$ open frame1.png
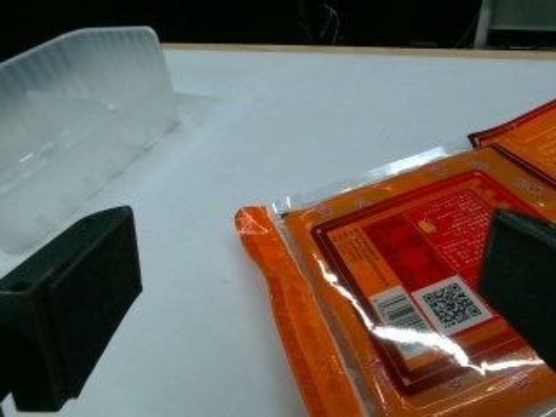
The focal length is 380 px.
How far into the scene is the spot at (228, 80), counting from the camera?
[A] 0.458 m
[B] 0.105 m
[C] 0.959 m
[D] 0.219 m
[A] 0.458 m

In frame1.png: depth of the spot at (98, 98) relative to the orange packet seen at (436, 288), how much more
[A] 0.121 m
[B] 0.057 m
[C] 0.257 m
[C] 0.257 m

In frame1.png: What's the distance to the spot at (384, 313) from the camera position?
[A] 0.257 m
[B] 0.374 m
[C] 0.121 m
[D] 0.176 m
[D] 0.176 m

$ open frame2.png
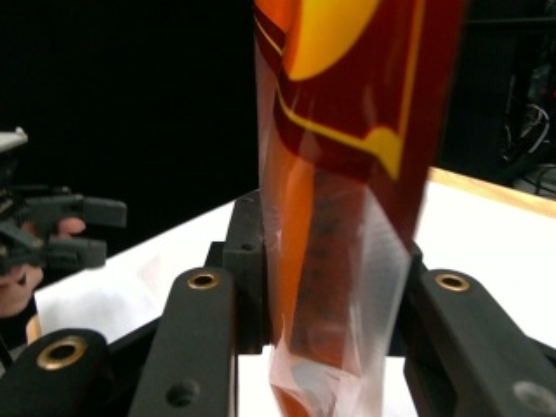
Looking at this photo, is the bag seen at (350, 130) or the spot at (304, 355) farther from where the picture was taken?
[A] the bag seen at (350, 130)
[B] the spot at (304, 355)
[B] the spot at (304, 355)

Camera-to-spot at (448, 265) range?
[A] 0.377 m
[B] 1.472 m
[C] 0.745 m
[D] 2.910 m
[A] 0.377 m

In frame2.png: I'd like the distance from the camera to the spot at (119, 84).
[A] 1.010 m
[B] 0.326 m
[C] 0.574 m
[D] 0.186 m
[A] 1.010 m

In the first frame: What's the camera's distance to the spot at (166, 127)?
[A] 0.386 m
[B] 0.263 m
[A] 0.386 m

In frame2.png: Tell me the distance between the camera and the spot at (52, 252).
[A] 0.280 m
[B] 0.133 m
[A] 0.280 m

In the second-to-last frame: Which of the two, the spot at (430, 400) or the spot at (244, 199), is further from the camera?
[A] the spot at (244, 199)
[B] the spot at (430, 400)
[A] the spot at (244, 199)

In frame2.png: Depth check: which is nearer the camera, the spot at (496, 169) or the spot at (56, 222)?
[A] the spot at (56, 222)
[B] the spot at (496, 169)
[A] the spot at (56, 222)

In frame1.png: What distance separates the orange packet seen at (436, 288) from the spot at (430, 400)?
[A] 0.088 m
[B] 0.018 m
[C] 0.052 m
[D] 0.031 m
[C] 0.052 m

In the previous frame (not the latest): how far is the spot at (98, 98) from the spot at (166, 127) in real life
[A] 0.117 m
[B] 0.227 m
[A] 0.117 m

